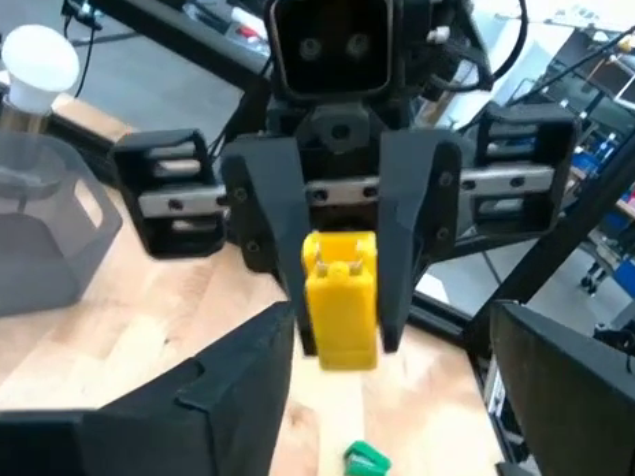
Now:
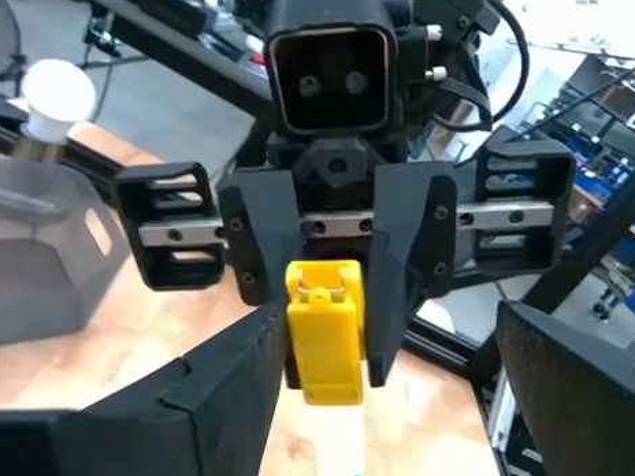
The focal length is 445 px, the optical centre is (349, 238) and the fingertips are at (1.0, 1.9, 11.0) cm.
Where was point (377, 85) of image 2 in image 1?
[379, 47]
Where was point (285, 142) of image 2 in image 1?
[286, 108]
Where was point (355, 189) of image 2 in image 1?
[357, 155]
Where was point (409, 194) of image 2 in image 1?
[415, 162]
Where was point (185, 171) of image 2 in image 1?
[184, 139]
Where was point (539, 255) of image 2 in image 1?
[539, 218]
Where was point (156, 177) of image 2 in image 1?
[155, 145]
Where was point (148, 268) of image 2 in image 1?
[149, 238]
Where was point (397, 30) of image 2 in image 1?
out of view
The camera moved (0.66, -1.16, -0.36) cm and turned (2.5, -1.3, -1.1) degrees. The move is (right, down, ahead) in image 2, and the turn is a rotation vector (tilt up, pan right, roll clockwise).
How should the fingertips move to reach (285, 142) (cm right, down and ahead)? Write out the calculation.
Match in image 1: (286, 108)
Lens distortion: too large to triangulate
Estimated depth ≈ 18.5 cm
Right of the camera = (x − centre x) × depth / focal length = (285 − 349) × 18.5 / 445 = -2.7 cm
Down from the camera = (y − centre y) × depth / focal length = (142 − 238) × 18.5 / 445 = -4.0 cm
From the fingertips = (right, down, depth) − fingertips = (-2.7, -4.0, 18.5) − (1.0, 1.9, 11.0) = (-3.7, -5.9, 7.5) cm
Between the fingers? no
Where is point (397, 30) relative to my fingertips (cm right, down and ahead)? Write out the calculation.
Match in image 1: out of view, so can't triangulate
Estimated depth ≈ 17.4 cm
Right of the camera = (x − centre x) × depth / focal length = (397 − 349) × 17.4 / 445 = 1.9 cm
Down from the camera = (y − centre y) × depth / focal length = (30 − 238) × 17.4 / 445 = -8.1 cm
From the fingertips = (right, down, depth) − fingertips = (1.9, -8.1, 17.4) − (1.0, 1.9, 11.0) = (0.9, -10.0, 6.4) cm
Between the fingers? no
